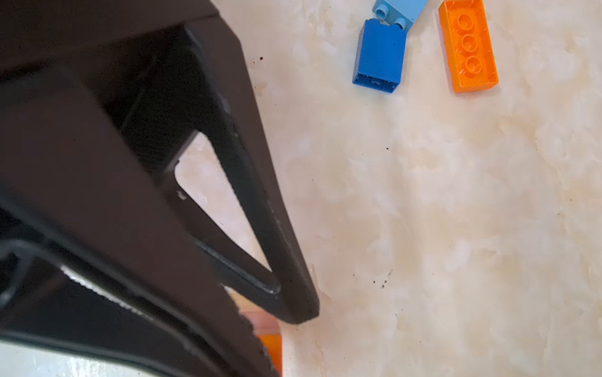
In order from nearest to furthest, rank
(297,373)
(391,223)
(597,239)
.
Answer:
(297,373) < (391,223) < (597,239)

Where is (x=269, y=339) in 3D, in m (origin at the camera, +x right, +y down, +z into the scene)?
(-0.010, 0.044, 0.106)

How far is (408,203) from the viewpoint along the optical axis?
10.04 inches

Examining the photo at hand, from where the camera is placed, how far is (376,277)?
0.794ft

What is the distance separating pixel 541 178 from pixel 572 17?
5.34 inches

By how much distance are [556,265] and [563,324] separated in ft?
0.14

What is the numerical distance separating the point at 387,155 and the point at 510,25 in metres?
0.15

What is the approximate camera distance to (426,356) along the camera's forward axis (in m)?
0.24

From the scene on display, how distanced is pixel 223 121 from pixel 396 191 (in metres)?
0.19

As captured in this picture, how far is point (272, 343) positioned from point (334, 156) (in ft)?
0.54

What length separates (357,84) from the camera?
0.27 meters

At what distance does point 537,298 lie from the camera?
256mm

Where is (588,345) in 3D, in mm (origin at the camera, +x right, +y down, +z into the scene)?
(221, 113, 254)

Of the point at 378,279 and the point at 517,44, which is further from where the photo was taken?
the point at 517,44

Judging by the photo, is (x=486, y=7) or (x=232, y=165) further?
(x=486, y=7)

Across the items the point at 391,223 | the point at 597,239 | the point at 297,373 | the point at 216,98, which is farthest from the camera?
the point at 597,239

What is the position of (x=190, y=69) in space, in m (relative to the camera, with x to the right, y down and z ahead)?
(-0.026, -0.026, 0.086)

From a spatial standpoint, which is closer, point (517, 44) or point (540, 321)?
point (540, 321)

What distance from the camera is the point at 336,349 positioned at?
230 millimetres

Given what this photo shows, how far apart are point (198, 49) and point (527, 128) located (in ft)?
0.93

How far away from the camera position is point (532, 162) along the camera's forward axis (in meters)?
0.28

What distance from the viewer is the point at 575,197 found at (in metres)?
0.28

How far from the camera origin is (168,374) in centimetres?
8.2
